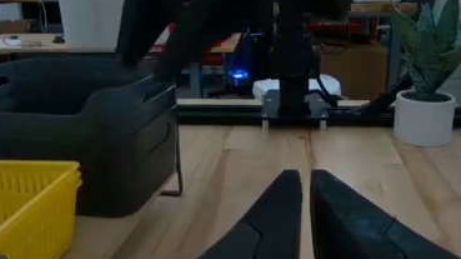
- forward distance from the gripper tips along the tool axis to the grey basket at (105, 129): 25 centimetres.
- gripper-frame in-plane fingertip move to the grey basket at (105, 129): Left by 17 centimetres / down by 8 centimetres.
